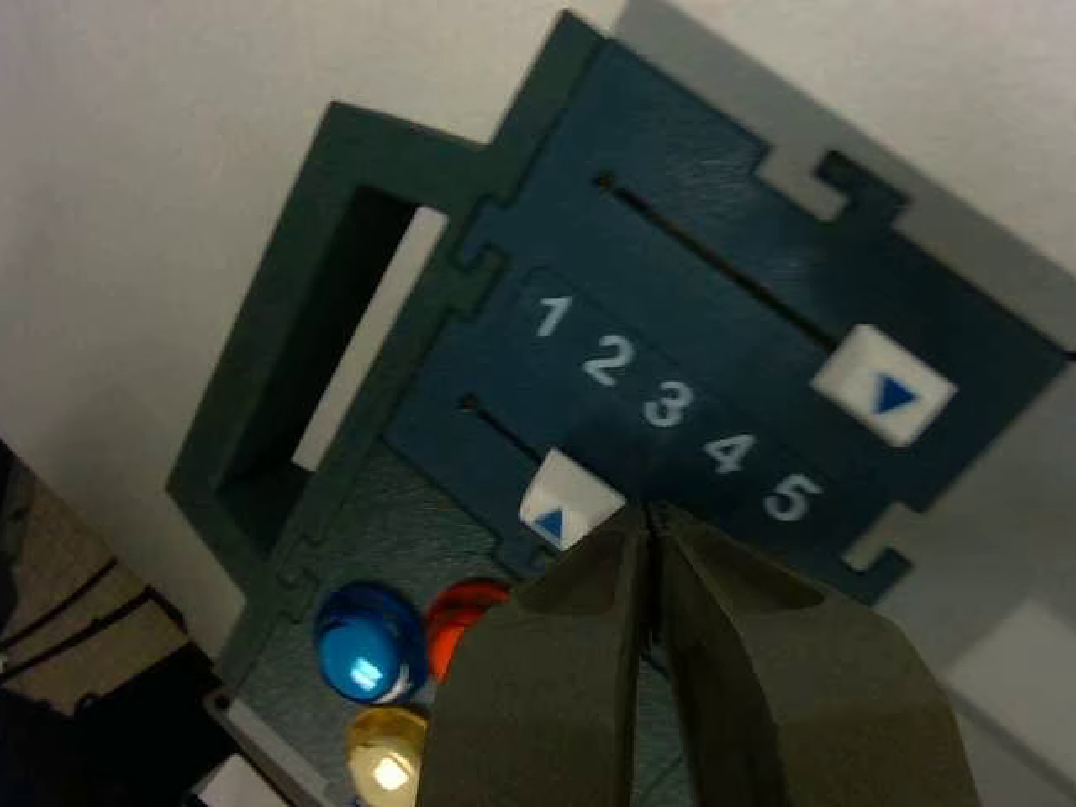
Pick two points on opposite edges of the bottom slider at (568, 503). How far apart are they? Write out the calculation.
Real size ≈ 1.7 cm
Opposite edges: (543, 539), (590, 473)
Apparent size = √((590 − 543)² + (539 − 473)²) = 81 px
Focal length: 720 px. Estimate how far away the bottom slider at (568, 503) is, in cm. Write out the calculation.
Distance = focal length × real size ÷ apparent size = 720 × 1.7 ÷ 81 = 15.1 cm
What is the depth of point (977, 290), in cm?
12.2
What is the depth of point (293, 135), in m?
0.257
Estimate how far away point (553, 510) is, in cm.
14.9
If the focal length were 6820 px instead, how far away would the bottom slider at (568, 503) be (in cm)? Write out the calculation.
Distance = focal length × real size ÷ apparent size = 6820 × 1.7 ÷ 81 = 143.1 cm
